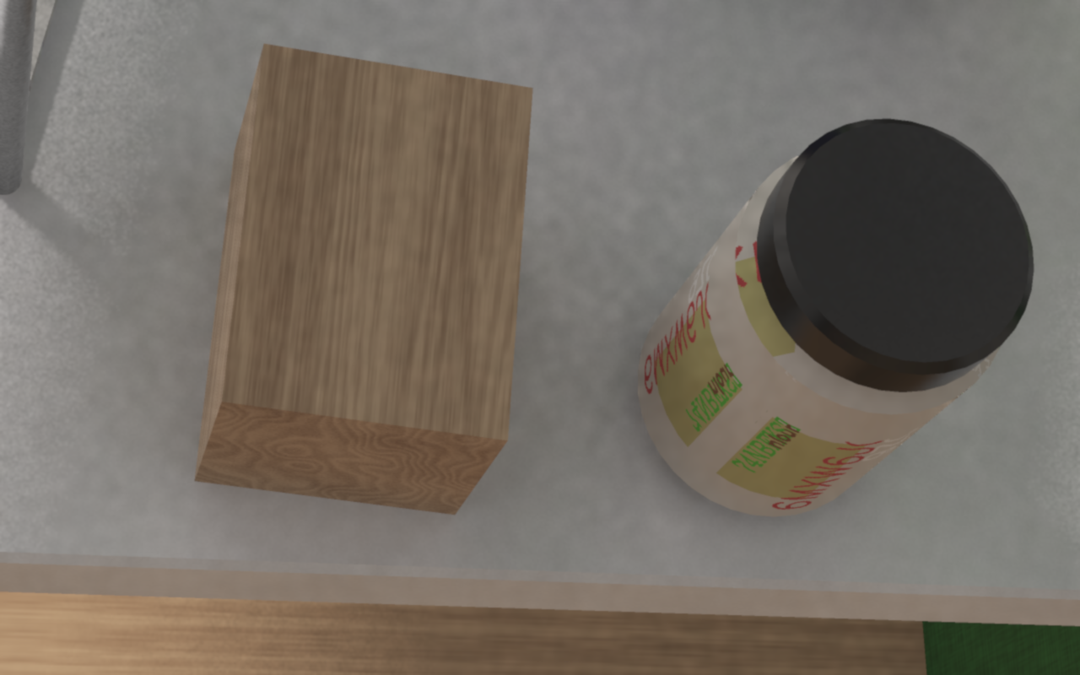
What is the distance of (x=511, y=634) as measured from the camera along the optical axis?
4.910 ft

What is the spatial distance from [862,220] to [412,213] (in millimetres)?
99

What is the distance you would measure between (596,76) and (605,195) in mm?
33

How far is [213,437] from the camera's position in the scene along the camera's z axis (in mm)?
524

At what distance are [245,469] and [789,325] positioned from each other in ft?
0.427

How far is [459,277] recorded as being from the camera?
1.721 ft

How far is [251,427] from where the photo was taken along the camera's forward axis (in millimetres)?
516

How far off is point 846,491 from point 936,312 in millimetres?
105

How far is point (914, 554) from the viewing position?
59.0 cm

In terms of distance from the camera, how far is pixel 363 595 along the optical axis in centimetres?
57.5

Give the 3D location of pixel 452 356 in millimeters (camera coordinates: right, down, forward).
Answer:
(-19, 4, 518)

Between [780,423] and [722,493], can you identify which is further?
[722,493]

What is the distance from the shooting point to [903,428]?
20.50 inches

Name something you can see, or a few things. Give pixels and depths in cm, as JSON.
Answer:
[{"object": "block", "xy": [367, 283], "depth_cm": 51.9}]

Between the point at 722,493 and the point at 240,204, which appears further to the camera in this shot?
the point at 722,493

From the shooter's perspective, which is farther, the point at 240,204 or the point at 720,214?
the point at 720,214

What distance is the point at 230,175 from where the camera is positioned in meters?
0.583

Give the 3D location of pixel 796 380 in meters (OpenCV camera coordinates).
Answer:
(0.053, 0.009, 0.505)
